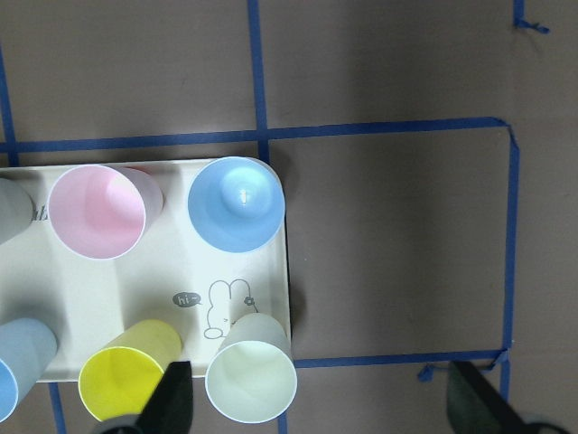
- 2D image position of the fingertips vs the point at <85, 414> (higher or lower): higher
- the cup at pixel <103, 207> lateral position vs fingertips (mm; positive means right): -188
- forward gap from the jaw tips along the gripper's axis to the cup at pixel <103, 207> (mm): 232
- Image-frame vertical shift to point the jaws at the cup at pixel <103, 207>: up
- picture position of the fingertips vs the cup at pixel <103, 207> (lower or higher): lower
